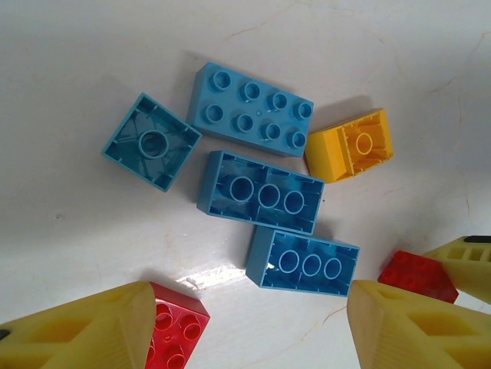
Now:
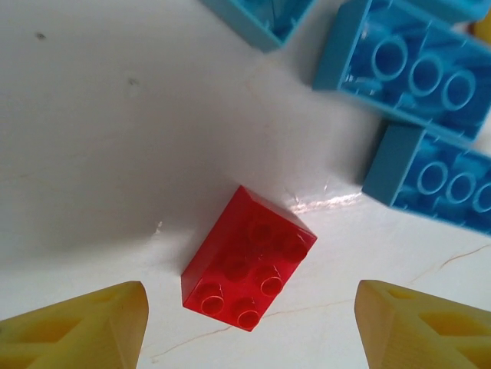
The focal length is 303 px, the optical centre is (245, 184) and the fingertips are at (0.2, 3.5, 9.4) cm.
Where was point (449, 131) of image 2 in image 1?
[292, 229]
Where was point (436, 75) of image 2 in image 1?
[277, 195]
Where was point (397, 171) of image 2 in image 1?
[262, 260]
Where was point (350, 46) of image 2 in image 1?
[212, 186]
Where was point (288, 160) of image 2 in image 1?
[187, 257]
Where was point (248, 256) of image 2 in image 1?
[155, 340]
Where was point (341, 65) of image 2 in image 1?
[209, 197]
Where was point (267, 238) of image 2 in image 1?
[170, 323]
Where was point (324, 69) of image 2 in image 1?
[202, 195]
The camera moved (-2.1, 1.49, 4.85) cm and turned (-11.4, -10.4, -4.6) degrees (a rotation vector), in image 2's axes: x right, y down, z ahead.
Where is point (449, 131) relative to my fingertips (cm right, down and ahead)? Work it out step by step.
Same point in image 1: (292, 229)
Lens distortion: small
Without the rotation = (292, 229) rotated by (11.4, 10.4, 4.6) degrees = (348, 175)
Shift in x = 348 − 449 = -101 px
Pixels from centre = 348 − 245 = 103 px
Depth = (focal length × move right − pixels from centre × move ahead) / shift = (303 × (-2.1) − 103 × 4.85) / (-101) = (-636.3 − 499.55) / (-101) = -1135.85 / (-101) = 11.2 cm
Right of the camera = (x − centre x) × depth / focal length = (449 − 245) × 11.2 / 303 = 7.5 cm
Down from the camera = (y − centre y) × depth / focal length = (131 − 184) × 11.2 / 303 = -2.0 cm
Offset = (right, down, depth) − fingertips = (7.5, -2.0, 11.2) − (0.2, 3.5, 9.4) = (7.3, -5.5, 1.8) cm
Between the fingers? no
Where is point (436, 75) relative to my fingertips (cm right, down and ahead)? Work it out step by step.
Same point in image 1: (277, 195)
Lens distortion: small
Without the rotation = (277, 195) rotated by (11.4, 10.4, 4.6) degrees = (337, 138)
Shift in x = 337 − 436 = -99 px
Pixels from centre = 337 − 245 = 92 px
Depth = (focal length × move right − pixels from centre × move ahead) / shift = (303 × (-2.1) − 92 × 4.85) / (-99) = (-636.3 − 446.2) / (-99) = -1082.5 / (-99) = 10.9 cm
Right of the camera = (x − centre x) × depth / focal length = (436 − 245) × 10.9 / 303 = 6.9 cm
Down from the camera = (y − centre y) × depth / focal length = (75 − 184) × 10.9 / 303 = -3.9 cm
Offset = (right, down, depth) − fingertips = (6.9, -3.9, 10.9) − (0.2, 3.5, 9.4) = (6.7, -7.4, 1.5) cm
Between the fingers? no
